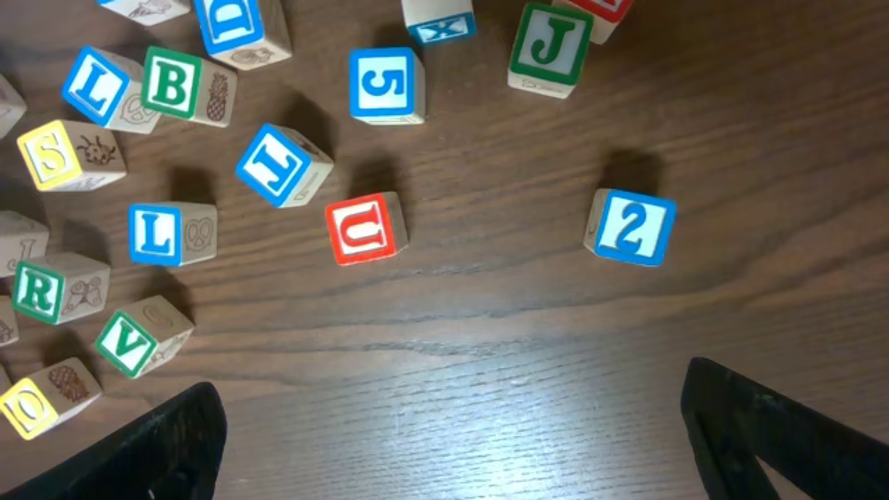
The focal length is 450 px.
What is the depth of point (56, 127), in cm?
22.9
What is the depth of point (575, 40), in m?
0.188
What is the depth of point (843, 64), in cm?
20.2
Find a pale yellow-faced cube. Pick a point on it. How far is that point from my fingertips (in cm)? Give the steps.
Where the fingertips would meet: pixel (438, 413), depth ≈ 9.5 cm
Pale yellow-faced cube: pixel (72, 154), depth ≈ 23.0 cm
Forward = object depth − fingertip depth = 23.0 − 9.5 = 13.5 cm
Right of the fingertips ≈ -18.9 cm
Down from the fingertips ≈ -8.3 cm
Straight-line distance = √(forward² + right² + down²) = √(13.5² + (-18.9)² + (-8.3)²) = 24.7 cm
